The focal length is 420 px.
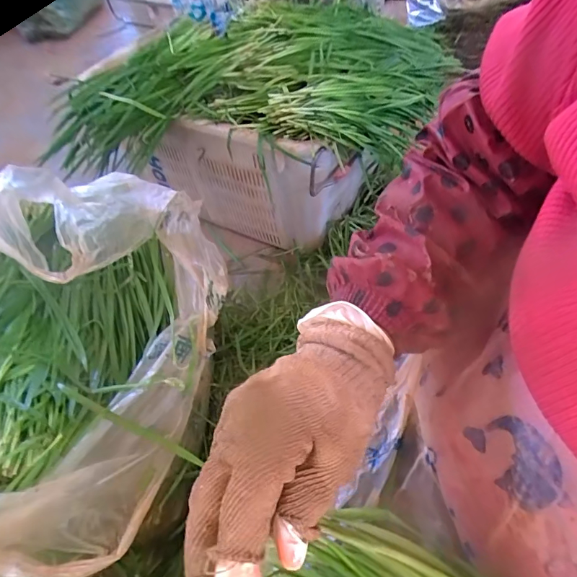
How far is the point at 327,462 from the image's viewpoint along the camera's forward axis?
0.700 ft

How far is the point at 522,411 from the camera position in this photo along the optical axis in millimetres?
238

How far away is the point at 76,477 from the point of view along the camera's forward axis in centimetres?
40.5

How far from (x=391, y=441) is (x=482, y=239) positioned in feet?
0.538

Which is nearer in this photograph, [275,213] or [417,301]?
[417,301]

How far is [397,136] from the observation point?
0.821 m

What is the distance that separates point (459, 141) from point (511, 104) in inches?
1.81

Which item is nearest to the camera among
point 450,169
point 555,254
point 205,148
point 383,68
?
point 555,254

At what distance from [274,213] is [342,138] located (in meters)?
0.237

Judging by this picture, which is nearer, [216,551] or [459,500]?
[216,551]

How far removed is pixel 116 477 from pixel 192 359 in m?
0.142

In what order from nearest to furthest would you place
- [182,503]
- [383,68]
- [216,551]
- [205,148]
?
[216,551] → [182,503] → [383,68] → [205,148]

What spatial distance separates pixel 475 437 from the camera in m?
0.262

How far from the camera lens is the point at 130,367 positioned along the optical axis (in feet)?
1.699

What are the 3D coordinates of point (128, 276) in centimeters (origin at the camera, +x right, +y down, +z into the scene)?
(-22.4, -1.6, 57.7)

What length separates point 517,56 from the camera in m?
0.217

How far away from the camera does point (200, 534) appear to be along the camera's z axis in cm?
20.1

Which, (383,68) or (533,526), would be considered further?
(383,68)

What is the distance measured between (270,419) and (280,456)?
0.059ft

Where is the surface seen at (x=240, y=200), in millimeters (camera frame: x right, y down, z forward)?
(-109, -198, 941)

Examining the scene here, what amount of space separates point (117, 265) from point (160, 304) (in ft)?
0.288

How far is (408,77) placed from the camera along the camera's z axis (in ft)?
2.578

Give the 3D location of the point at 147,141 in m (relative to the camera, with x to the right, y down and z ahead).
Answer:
(-0.267, -0.278, 0.788)
